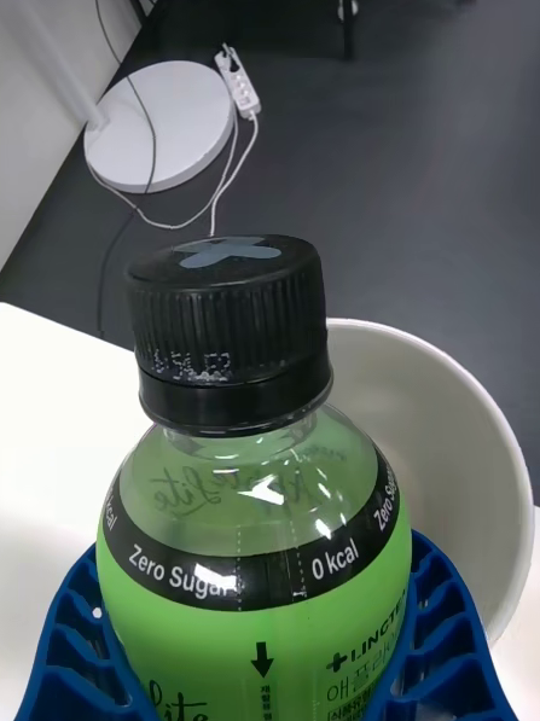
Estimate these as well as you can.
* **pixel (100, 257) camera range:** 159 cm
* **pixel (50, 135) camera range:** 171 cm
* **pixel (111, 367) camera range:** 58 cm
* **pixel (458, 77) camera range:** 152 cm
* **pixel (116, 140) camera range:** 172 cm
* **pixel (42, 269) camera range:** 163 cm
